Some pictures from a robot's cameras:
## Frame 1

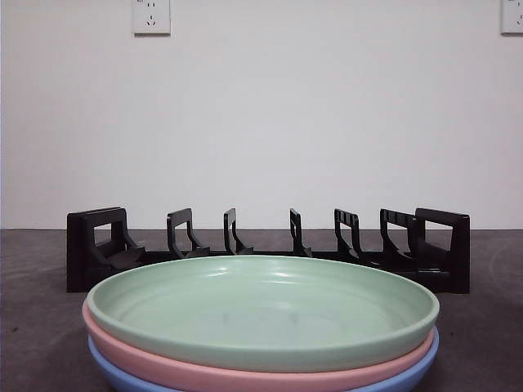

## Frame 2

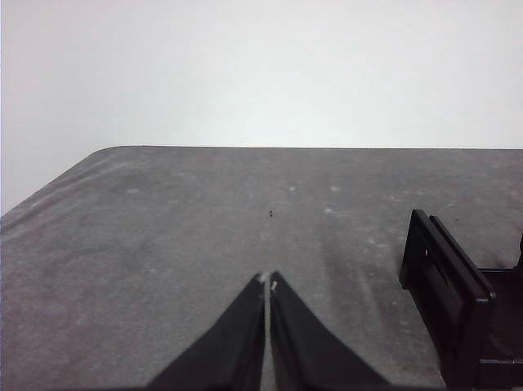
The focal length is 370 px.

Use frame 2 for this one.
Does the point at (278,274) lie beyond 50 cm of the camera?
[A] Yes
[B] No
B
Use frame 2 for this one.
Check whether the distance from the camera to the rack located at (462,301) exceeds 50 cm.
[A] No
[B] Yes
A
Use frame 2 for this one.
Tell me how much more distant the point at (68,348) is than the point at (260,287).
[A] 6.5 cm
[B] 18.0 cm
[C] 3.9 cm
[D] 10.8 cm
B
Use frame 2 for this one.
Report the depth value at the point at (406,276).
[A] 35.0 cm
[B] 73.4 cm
A
